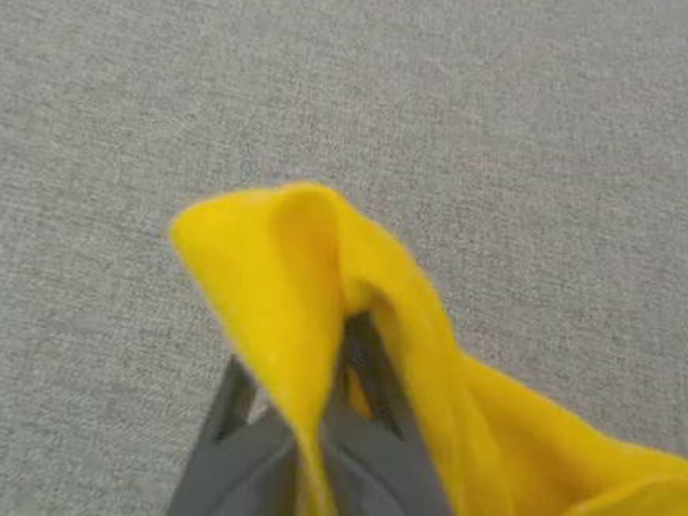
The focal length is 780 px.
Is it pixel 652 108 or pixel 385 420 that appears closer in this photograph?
pixel 385 420

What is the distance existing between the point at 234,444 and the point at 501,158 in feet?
0.55

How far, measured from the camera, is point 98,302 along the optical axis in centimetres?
17.7

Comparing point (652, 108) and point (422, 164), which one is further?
point (652, 108)

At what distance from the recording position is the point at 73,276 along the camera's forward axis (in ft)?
0.59

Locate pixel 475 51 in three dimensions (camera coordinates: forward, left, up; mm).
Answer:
(260, -44, 70)

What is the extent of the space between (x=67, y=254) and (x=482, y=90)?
5.41 inches

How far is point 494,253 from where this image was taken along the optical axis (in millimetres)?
209

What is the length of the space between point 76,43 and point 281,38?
0.200ft

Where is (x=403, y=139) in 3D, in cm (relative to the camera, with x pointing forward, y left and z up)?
(22.5, -1.7, 3.4)

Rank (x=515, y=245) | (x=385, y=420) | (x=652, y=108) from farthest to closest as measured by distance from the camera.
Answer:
1. (x=652, y=108)
2. (x=515, y=245)
3. (x=385, y=420)

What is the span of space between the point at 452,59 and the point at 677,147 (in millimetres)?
79

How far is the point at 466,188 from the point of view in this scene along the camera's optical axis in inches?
8.64

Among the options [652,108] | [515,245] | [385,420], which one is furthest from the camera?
[652,108]

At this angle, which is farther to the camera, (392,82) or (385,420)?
(392,82)

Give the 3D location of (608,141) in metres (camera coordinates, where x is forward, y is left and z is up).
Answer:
(0.246, -0.084, 0.037)

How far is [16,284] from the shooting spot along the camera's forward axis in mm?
175

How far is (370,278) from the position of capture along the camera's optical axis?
0.09 m

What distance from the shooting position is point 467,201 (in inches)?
8.52

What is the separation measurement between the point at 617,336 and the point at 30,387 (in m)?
0.14

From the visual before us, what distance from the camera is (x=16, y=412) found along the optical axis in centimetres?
16.1

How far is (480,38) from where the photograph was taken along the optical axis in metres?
0.26

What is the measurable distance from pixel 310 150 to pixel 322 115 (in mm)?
15
